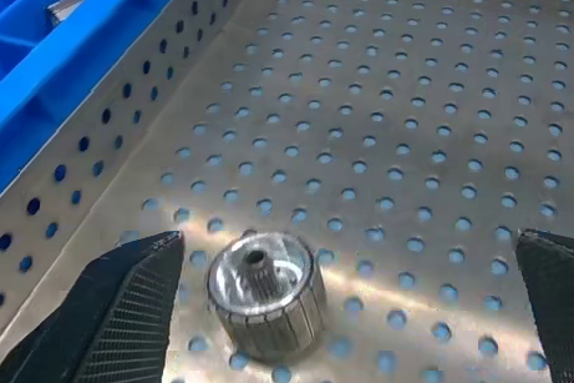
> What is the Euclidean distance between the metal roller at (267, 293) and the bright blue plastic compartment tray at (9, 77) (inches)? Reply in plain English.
Straight-line distance, the metal roller at (267, 293) to the bright blue plastic compartment tray at (9, 77): 4.6 in.
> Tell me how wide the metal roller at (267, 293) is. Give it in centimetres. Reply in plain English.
Measured across, the metal roller at (267, 293) comes to 3.7 cm.
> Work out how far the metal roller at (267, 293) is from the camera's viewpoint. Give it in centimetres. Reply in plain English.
The distance between the lens and the metal roller at (267, 293) is 16.1 cm.
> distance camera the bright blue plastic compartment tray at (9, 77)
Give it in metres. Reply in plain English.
From the lens, the bright blue plastic compartment tray at (9, 77) is about 0.171 m away.
